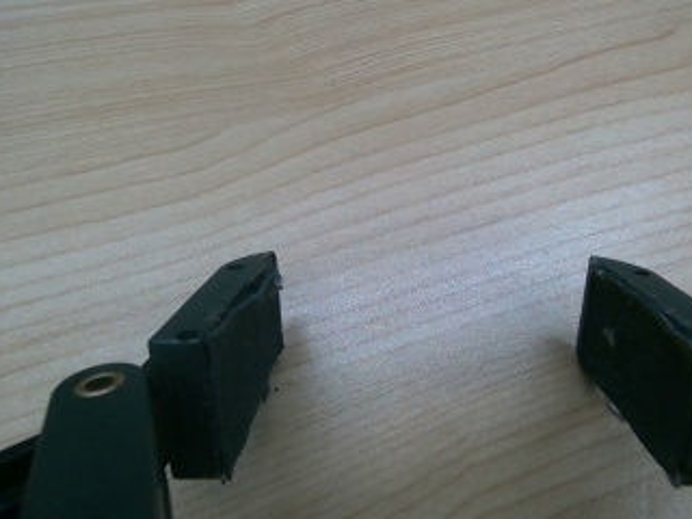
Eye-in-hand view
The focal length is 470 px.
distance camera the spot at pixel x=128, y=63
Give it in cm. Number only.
16.1
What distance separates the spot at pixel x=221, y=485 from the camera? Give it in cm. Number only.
10.1
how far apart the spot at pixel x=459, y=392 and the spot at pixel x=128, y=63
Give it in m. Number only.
0.147
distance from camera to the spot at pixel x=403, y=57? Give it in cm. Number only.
15.7
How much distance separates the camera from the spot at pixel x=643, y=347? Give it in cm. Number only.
7.3
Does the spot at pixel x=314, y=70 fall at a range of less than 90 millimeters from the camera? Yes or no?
No.
